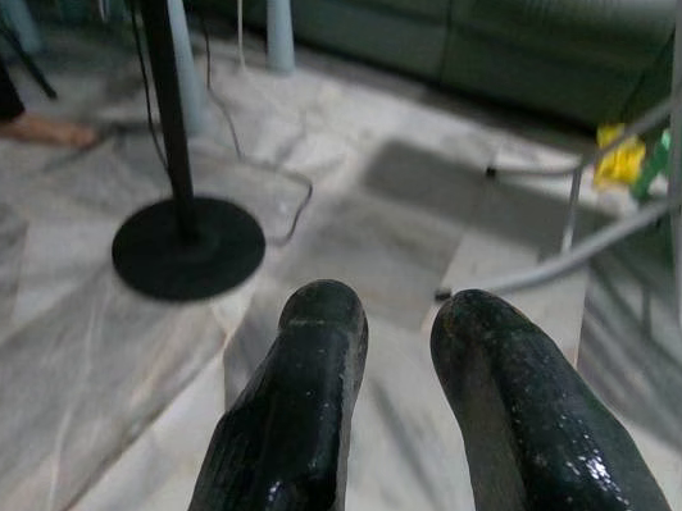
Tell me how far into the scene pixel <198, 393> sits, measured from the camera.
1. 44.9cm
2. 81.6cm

2.

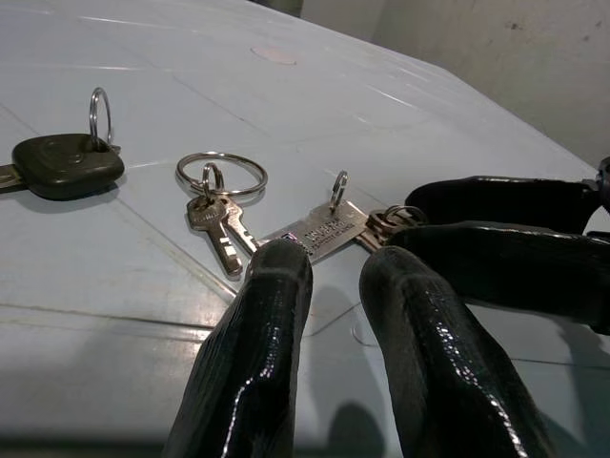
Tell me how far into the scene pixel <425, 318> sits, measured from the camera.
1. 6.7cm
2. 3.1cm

1.

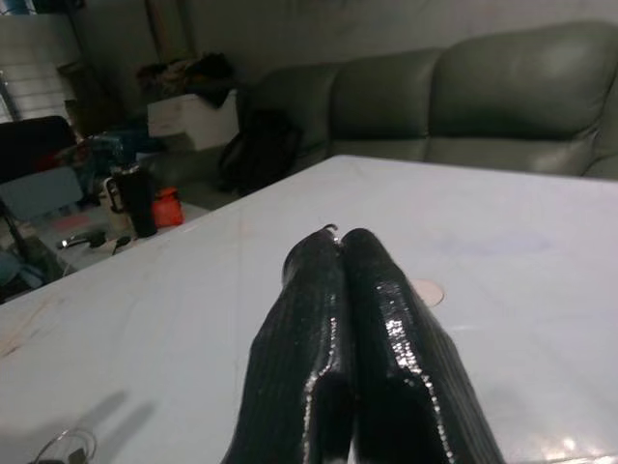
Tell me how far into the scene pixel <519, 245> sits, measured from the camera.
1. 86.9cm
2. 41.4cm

2.

